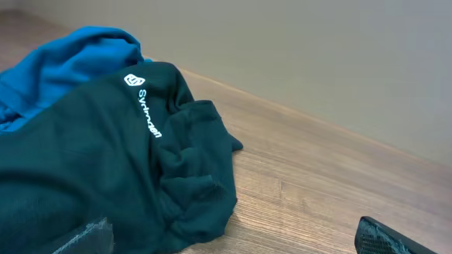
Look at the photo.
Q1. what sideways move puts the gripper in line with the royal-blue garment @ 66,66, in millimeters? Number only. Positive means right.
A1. -206

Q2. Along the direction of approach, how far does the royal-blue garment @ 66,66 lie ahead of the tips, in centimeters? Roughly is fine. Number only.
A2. 24

